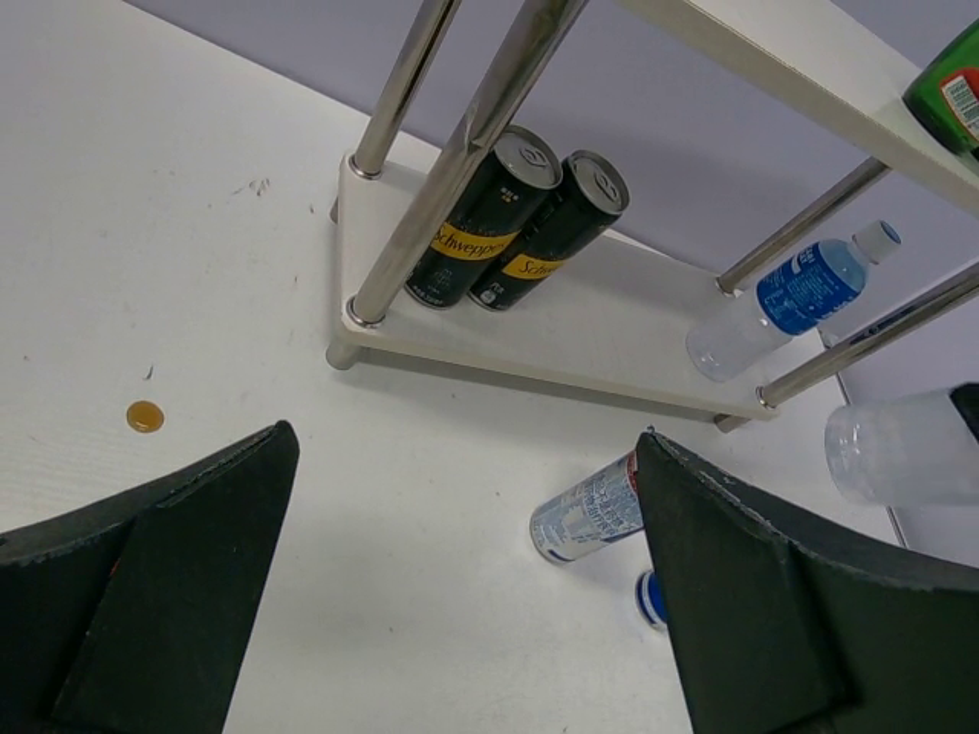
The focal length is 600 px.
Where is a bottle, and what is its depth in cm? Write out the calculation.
Position in the image: (814, 283)
Edges: (697, 364), (894, 229)
Size in pixels = sqrt((894 - 697)^2 + (364 - 229)^2) = 239 px
Real size ≈ 21.3 cm
Distance from the camera = focal length * real size / size in pixels = 600 * 21.3 / 239 = 53.5 cm
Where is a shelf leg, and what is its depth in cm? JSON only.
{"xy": [820, 210], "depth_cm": 64.5}
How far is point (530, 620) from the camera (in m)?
0.461
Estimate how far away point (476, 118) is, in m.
0.326
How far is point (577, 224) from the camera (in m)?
0.420
